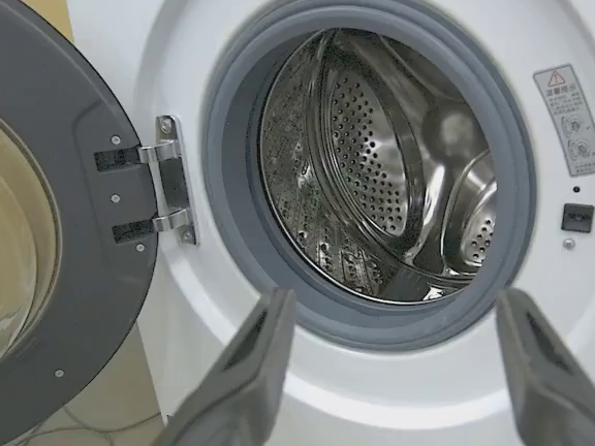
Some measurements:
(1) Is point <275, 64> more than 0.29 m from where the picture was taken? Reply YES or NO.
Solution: YES
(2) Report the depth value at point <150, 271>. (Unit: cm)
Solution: 57.4 cm
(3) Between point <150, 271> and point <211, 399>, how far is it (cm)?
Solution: 51.1 cm
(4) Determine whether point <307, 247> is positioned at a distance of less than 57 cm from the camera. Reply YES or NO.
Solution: NO
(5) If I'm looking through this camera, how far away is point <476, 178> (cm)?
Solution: 75.5 cm
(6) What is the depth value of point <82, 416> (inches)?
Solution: 38.8 in
